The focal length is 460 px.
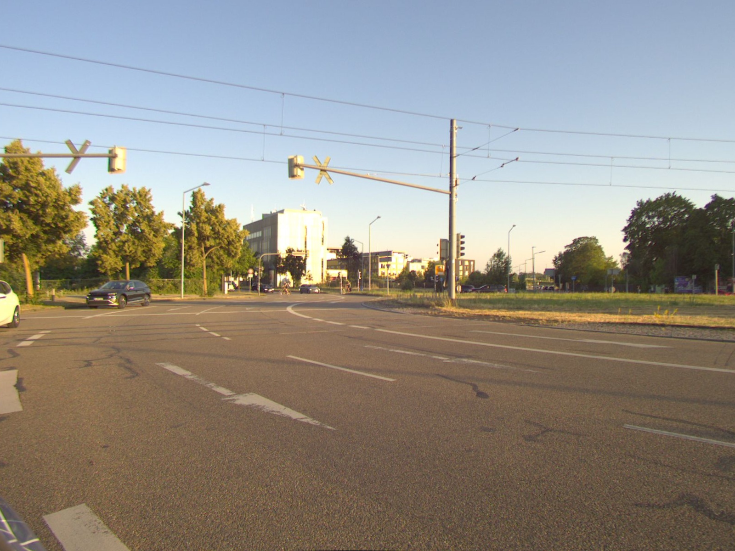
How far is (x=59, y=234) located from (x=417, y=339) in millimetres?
25909

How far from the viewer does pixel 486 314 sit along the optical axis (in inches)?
726

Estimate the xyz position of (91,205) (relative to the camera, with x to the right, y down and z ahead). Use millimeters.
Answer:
(-21717, -5322, 35497)

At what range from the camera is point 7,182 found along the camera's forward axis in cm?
2633

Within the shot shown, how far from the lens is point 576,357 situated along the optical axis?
858 centimetres

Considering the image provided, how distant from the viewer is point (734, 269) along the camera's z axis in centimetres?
6187

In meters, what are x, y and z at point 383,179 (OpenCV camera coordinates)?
(0.69, -4.10, 20.22)

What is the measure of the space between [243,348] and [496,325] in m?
8.00

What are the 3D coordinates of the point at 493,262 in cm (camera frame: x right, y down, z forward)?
(2151, -220, 7875)

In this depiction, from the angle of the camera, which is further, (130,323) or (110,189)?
(110,189)

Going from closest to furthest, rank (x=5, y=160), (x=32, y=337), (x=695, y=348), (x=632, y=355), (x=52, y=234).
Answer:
(x=632, y=355), (x=695, y=348), (x=32, y=337), (x=5, y=160), (x=52, y=234)

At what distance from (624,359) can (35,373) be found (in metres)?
9.98

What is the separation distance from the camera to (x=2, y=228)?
79.4ft

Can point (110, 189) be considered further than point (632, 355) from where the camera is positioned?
Yes

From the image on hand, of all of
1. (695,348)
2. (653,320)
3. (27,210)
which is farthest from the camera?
(27,210)

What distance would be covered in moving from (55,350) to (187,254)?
38.6 metres

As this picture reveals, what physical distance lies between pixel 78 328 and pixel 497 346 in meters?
13.0

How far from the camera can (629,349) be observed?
9639 mm

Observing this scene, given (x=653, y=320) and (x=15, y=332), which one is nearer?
(x=15, y=332)

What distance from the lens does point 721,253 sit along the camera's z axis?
7357 centimetres

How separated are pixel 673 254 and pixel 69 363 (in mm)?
90321

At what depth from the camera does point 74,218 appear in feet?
85.9

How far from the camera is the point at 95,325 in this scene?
15787 millimetres
